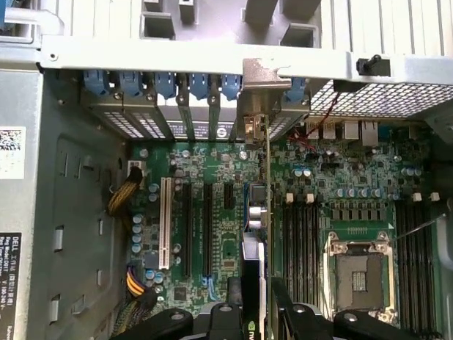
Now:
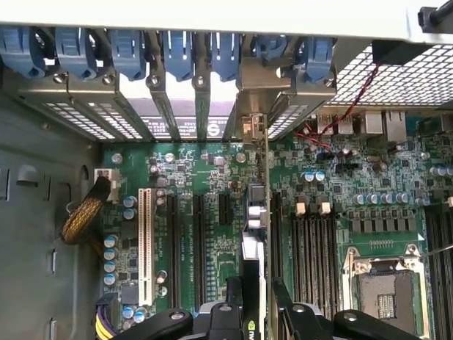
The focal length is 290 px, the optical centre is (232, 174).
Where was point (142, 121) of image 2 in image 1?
[167, 124]
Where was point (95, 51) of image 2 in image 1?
[142, 78]
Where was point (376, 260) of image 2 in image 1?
[351, 243]
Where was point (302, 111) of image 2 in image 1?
[288, 122]
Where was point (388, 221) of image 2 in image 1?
[363, 212]
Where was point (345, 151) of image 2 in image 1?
[329, 153]
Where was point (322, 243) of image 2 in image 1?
[307, 227]
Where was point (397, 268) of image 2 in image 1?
[369, 250]
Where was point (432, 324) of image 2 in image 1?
[397, 298]
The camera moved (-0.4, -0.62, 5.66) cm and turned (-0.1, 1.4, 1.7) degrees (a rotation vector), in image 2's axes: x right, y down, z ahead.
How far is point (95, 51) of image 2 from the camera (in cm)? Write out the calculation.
In image 1: (142, 78)
Lens distortion: small
Corrected for the turn = (142, 78) rotated by (0.1, -1.4, -1.7) degrees = (131, 80)
Disparity in x = 131 - 95 = 36 px
Pixels from centre = 131 - 232 = -101 px
Depth = (focal length * move right - pixels from centre * move ahead) / disparity = (290 * (-0.4) - (-101) * 5.66) / 36 = (-116 - (-571.66)) / 36 = 455.66 / 36 = 12.7 cm
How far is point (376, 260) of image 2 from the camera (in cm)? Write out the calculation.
In image 1: (351, 243)
Lens distortion: small
Corrected for the turn = (351, 243) rotated by (0.1, -1.4, -1.7) degrees = (345, 238)
Disparity in x = 345 - 376 = -31 px
Pixels from centre = 345 - 232 = 113 px
Depth = (focal length * move right - pixels from centre * move ahead) / disparity = (290 * (-0.4) - 113 * 5.66) / (-31) = (-116 - 639.58) / (-31) = -755.58 / (-31) = 24.4 cm
